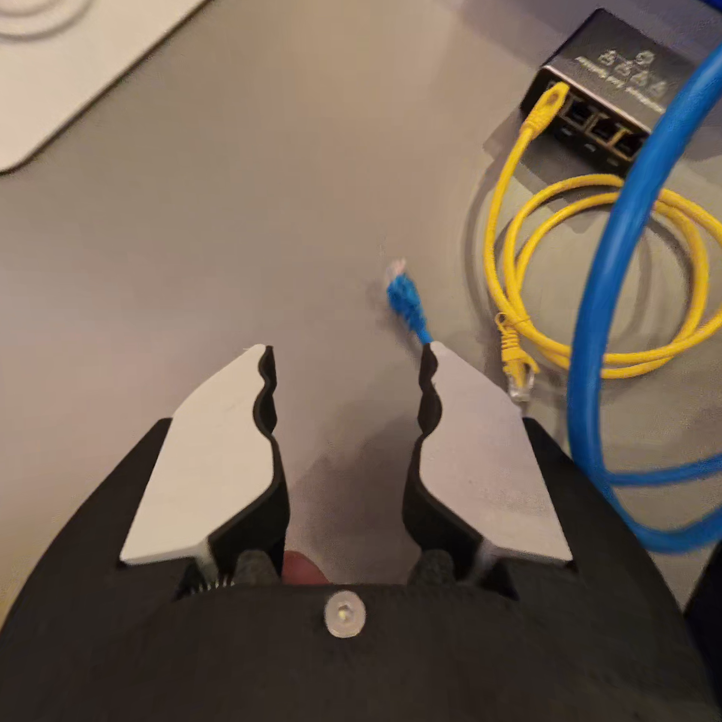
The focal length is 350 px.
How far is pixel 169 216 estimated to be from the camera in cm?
20.2

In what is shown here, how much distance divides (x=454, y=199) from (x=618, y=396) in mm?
153

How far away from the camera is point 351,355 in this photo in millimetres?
198

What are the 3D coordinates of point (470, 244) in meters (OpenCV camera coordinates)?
(0.066, -0.070, 0.217)

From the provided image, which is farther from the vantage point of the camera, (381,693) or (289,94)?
(289,94)

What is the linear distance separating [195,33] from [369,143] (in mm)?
132

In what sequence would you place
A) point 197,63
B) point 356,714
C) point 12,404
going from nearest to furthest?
point 356,714 → point 12,404 → point 197,63

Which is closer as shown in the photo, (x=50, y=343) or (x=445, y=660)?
(x=445, y=660)

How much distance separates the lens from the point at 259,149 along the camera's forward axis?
0.215 meters

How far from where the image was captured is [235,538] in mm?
63

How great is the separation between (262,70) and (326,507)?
0.270 m

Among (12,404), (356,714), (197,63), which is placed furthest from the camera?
(197,63)

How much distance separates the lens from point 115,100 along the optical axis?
0.211 metres

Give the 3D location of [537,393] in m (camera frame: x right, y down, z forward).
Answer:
(0.102, 0.020, 0.204)

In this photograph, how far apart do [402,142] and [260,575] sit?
0.806 feet

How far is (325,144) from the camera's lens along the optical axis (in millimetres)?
220

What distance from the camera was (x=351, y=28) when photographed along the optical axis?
0.773ft

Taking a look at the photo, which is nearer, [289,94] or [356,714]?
[356,714]

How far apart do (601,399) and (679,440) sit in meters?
0.051

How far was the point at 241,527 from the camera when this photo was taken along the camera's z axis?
0.063 meters

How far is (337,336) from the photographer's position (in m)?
0.199

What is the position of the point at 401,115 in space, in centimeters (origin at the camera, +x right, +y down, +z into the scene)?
(2.5, -15.6, 22.8)

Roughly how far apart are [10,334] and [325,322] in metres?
0.171
